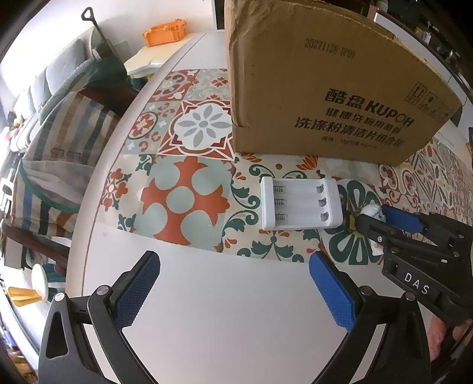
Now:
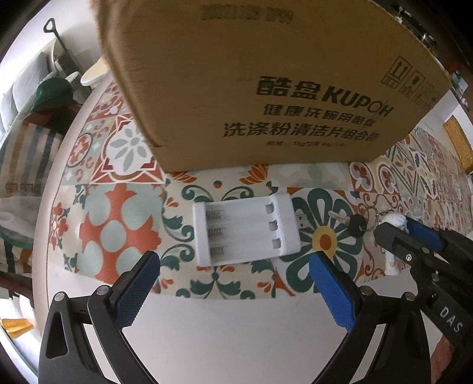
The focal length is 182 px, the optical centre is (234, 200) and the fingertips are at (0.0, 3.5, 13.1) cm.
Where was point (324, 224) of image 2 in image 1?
[358, 209]
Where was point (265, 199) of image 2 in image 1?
[317, 182]
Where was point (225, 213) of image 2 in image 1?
[286, 188]
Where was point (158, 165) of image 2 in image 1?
[228, 145]
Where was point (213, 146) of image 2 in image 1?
[283, 134]
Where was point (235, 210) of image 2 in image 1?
[293, 187]
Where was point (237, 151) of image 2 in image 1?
[299, 141]
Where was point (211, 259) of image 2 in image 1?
[275, 223]
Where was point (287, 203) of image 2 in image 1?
[334, 185]
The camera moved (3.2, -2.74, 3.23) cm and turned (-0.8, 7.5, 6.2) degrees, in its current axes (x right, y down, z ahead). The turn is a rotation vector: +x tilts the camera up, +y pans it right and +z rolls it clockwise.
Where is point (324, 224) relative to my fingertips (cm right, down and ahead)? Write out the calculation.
In image 1: (358, 209)
Lens distortion: too large to triangulate
Depth ≈ 14.6 cm
Right of the camera ≈ 7.9 cm
Down from the camera ≈ 2.1 cm
From the fingertips = (right, down, depth) - fingertips = (7.9, 2.1, 14.6) - (0.0, 3.5, 13.1) = (7.9, -1.4, 1.5) cm
Is that point where the fingertips would close? no
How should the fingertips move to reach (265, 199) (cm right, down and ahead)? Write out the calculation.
In image 1: (317, 182)
Lens distortion: too large to triangulate
Depth ≈ 14.0 cm
Right of the camera = (x - centre x) × depth / focal length = (265 - 234) × 14.0 / 182 = 2.4 cm
Down from the camera = (y - centre y) × depth / focal length = (199 - 200) × 14.0 / 182 = -0.1 cm
From the fingertips = (right, down, depth) - fingertips = (2.4, -0.1, 14.0) - (0.0, 3.5, 13.1) = (2.4, -3.6, 0.9) cm
Is that point where the fingertips would close? no
